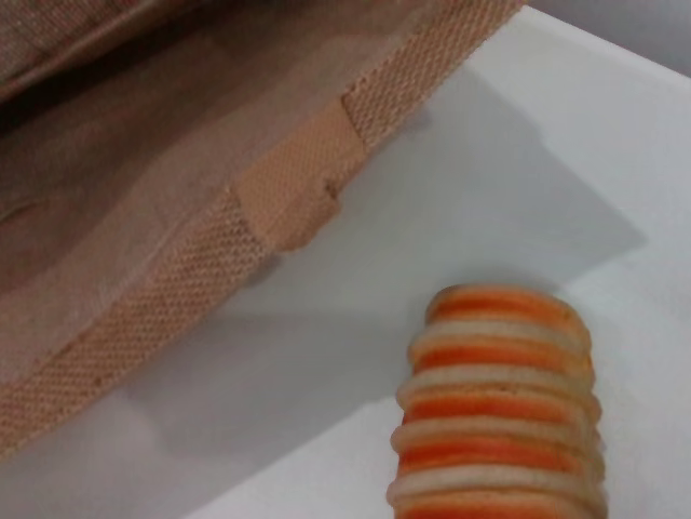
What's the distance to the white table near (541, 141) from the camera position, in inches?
roughly 11 inches

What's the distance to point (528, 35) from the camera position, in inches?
roughly 12 inches

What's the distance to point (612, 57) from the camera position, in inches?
roughly 11 inches

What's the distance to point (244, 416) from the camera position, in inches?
roughly 9 inches

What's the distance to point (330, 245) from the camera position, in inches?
roughly 10 inches

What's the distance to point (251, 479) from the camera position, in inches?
roughly 8 inches

